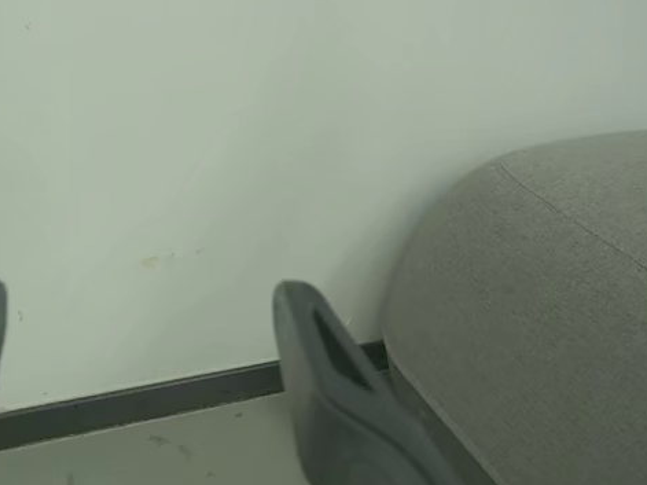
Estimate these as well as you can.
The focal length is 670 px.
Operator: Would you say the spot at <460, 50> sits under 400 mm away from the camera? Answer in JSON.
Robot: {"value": false}
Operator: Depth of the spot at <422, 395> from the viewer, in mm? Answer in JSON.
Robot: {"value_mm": 666}
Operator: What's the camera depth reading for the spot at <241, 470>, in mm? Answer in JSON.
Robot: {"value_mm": 675}
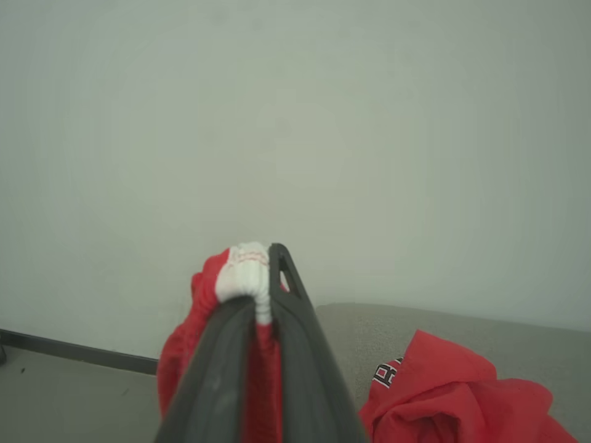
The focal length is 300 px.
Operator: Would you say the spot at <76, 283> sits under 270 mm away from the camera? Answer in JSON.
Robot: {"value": false}
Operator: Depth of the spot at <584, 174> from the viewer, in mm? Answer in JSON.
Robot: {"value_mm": 464}
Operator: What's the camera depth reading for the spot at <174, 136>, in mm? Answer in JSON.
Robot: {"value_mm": 499}
